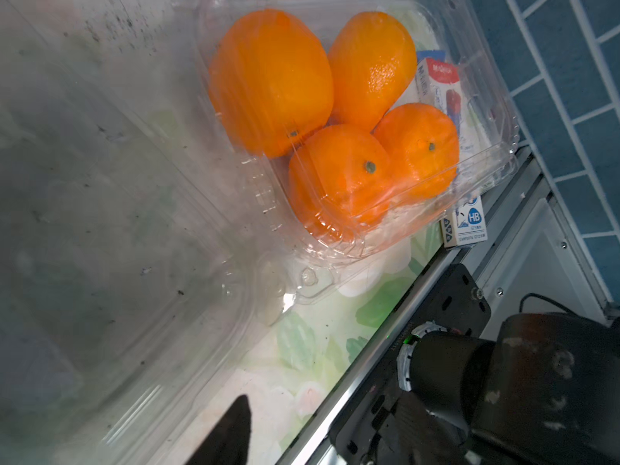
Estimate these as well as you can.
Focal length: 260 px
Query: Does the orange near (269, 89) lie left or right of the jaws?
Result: From what I can see, left.
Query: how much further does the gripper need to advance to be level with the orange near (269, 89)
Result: It's 0.096 m.
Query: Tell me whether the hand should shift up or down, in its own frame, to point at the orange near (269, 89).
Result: Move the gripper up.
